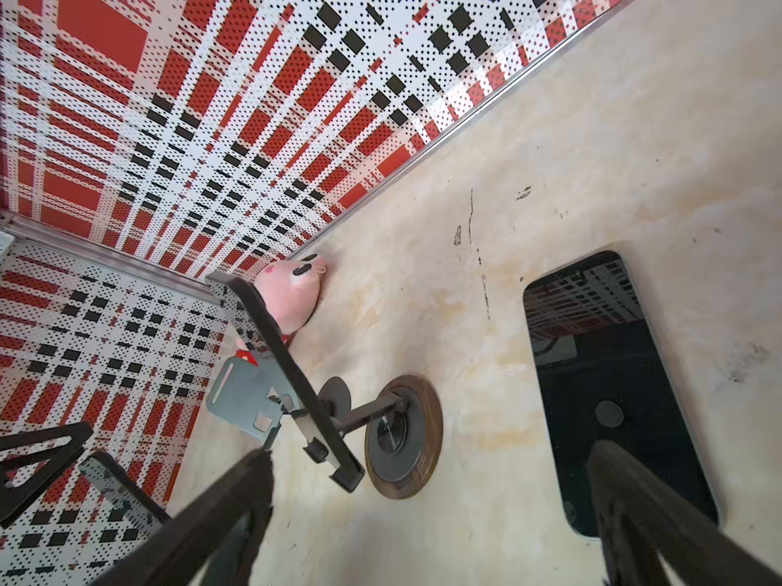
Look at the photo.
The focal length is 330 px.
How far forward of the tool tip is the flat-lying black phone at pixel (617, 386), along the tool axis? Answer in cm. Answer in JSON. -> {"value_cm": 7.8}
sideways offset the flat-lying black phone at pixel (617, 386) vs gripper
Answer in cm. Answer in JSON. Use signs: + is right. -> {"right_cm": 10.5}
